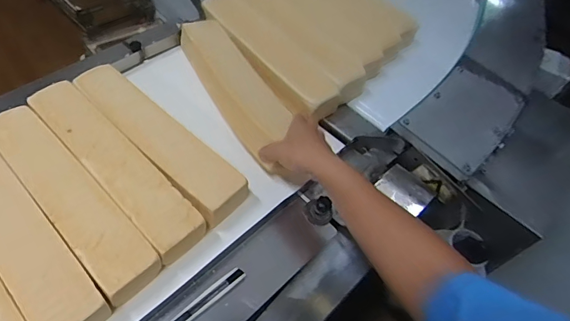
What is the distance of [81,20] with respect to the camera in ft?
6.270

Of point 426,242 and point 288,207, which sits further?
point 288,207

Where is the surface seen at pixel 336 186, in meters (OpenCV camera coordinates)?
(0.062, 0.033, 0.517)

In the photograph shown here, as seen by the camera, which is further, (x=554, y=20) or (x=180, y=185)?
(x=554, y=20)

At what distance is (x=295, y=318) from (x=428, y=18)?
0.823 meters

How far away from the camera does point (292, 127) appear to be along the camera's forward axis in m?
0.606

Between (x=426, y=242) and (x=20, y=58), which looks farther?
(x=20, y=58)

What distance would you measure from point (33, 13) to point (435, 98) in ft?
7.184

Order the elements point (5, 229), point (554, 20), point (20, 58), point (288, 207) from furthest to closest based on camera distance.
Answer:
1. point (20, 58)
2. point (554, 20)
3. point (288, 207)
4. point (5, 229)

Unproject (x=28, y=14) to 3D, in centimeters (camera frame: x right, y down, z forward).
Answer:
(-142.3, -81.0, 201.4)

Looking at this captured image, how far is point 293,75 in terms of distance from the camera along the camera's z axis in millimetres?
734

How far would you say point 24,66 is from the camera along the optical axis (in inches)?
70.42

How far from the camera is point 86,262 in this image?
0.459m

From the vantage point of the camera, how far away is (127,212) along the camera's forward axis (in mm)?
507

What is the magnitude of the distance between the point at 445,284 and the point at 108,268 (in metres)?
0.376

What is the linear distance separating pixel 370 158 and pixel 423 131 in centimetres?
10.4

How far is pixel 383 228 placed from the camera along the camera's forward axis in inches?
19.42

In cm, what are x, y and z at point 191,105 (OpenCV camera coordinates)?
(-18.6, -10.8, 76.5)

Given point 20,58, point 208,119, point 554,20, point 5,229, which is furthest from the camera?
point 20,58

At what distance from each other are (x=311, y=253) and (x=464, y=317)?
0.287m

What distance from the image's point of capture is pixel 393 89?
82.6cm

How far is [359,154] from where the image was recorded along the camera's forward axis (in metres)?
0.713

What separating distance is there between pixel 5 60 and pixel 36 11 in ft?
1.264
